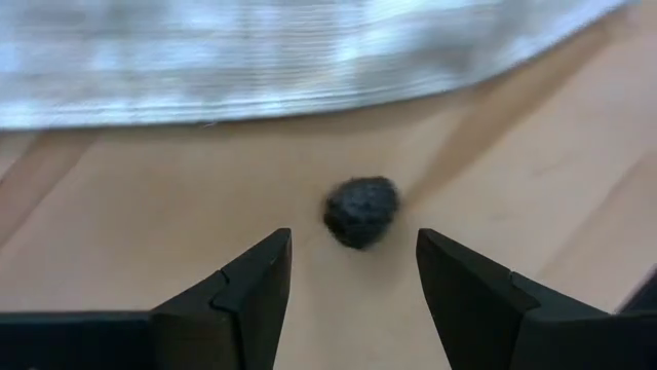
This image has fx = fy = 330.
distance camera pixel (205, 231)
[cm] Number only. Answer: 11.5
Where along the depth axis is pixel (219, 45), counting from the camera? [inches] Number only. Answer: 4.0
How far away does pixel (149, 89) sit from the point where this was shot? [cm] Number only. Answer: 10.0
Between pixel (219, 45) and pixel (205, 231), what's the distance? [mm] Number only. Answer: 61
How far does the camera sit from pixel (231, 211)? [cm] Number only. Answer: 11.6
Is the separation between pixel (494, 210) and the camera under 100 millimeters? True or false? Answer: false
